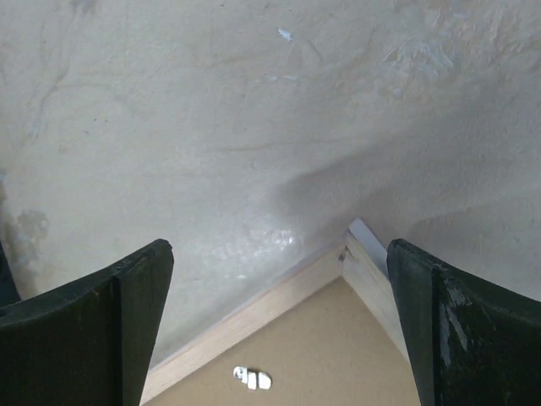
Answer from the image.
The range offset of the point at (479, 102) beyond the point at (95, 380) is 1.8 inches.
From the lens, the point at (128, 200) is about 9.0 inches away.
Comparing how far the point at (73, 41) and the point at (356, 359) are from the camera, the farther is the point at (73, 41).
The estimated depth of the point at (174, 69) from the camera is 7.8 inches.
The camera depth at the point at (433, 92) is 5.6 inches.
Measured in 3D, the distance from the point at (479, 102) to the point at (95, 380) is 6.1 inches.
